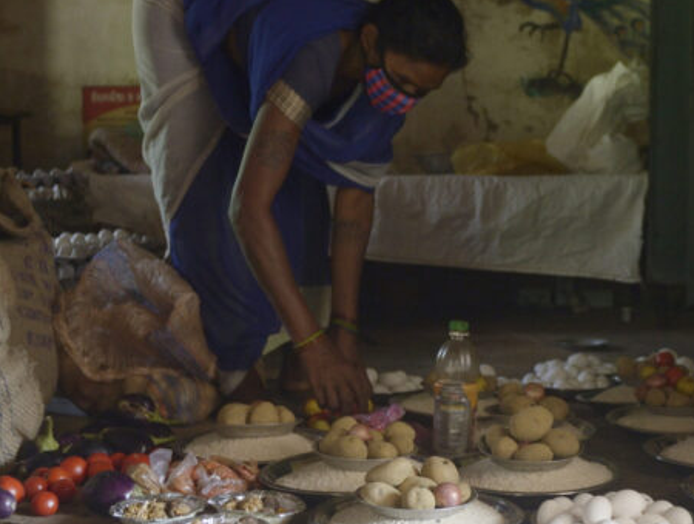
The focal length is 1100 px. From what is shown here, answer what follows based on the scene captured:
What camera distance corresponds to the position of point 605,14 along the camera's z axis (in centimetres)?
619

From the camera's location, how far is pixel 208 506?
2136 mm

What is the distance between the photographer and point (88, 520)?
226cm

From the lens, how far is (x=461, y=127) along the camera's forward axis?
6417 mm

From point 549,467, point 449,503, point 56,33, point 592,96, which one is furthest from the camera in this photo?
point 56,33

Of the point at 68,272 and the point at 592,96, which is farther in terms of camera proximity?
the point at 592,96

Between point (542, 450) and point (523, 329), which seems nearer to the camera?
point (542, 450)

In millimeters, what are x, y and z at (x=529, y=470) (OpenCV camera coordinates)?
(376, 430, 2238)

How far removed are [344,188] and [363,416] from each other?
0.99 m

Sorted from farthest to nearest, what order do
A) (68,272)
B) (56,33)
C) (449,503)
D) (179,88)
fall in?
(56,33), (68,272), (179,88), (449,503)

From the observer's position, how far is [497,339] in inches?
189

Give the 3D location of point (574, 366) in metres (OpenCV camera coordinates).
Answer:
(0.73, 0.33, 3.48)

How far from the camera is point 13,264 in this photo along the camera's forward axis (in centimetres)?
295

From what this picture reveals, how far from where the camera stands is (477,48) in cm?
636

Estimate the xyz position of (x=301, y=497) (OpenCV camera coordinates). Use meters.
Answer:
(-0.09, 0.48, 2.26)

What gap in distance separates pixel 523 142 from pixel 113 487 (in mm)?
3540

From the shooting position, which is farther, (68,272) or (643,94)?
(643,94)

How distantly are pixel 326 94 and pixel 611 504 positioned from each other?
4.98ft

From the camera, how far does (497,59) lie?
6.34 meters

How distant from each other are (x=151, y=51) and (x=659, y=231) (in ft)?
7.99

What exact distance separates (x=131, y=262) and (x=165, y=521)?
1384 millimetres

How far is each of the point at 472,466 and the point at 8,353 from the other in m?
1.15

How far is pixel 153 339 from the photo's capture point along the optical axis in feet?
10.3
